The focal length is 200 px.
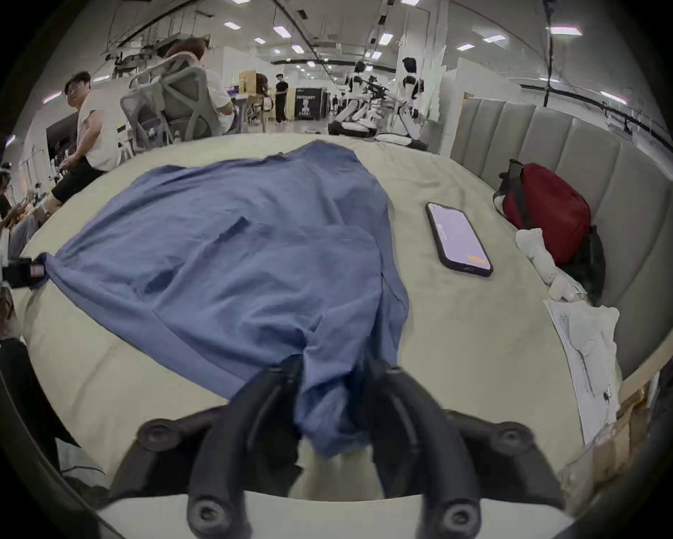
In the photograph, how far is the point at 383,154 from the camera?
0.60 meters

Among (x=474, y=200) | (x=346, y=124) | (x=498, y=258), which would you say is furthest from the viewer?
(x=346, y=124)

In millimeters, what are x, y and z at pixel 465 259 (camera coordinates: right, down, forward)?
(159, -12, 221)

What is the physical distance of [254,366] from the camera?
114mm

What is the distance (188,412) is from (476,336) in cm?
23.8

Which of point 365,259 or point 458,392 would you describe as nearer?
point 458,392

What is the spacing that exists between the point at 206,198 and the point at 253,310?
0.810ft

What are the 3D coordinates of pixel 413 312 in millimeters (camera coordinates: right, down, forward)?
(68, 38, 170)

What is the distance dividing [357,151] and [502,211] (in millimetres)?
466

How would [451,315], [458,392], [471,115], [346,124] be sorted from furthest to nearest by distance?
[346,124] > [471,115] > [451,315] > [458,392]

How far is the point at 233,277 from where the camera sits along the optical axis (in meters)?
0.15

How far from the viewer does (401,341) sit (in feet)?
0.49

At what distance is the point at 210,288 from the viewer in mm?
144

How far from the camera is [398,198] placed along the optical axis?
334 millimetres

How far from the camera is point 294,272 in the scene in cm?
16.1

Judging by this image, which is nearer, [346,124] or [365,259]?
[365,259]

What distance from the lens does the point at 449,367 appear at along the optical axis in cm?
13.3

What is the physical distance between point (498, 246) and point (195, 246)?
42.1 cm

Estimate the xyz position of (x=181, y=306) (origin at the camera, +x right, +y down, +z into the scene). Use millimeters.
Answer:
(-121, 29, 129)

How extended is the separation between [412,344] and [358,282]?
0.07 metres

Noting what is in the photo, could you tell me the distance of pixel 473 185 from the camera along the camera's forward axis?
50.2 centimetres

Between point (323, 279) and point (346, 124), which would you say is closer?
point (323, 279)

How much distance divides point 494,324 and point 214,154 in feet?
2.52
